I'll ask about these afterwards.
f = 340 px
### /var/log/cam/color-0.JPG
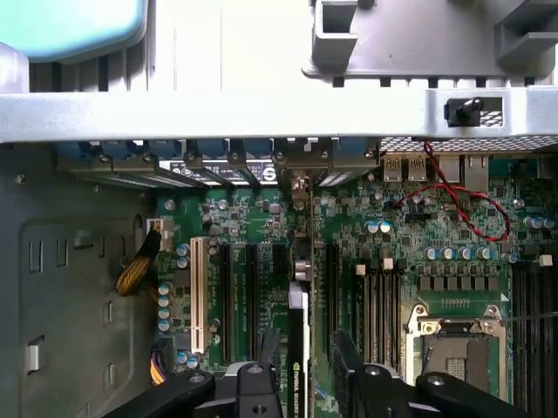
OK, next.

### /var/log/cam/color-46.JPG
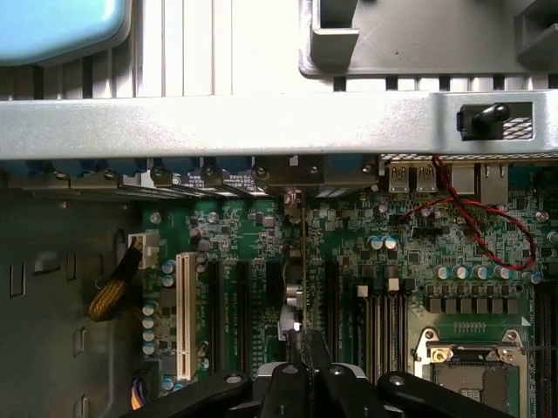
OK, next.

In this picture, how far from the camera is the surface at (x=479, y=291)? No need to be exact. 9 in
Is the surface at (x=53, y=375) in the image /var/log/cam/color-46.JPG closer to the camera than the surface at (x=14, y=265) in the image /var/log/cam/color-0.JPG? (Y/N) N
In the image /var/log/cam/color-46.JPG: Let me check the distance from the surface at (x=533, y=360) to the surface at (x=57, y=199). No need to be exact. 12 in
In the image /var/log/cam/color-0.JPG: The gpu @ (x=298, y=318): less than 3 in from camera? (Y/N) N
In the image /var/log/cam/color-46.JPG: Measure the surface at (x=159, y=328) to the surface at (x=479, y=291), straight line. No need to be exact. 9 in
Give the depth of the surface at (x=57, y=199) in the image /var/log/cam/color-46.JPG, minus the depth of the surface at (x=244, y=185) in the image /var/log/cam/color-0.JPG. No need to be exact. -4 in
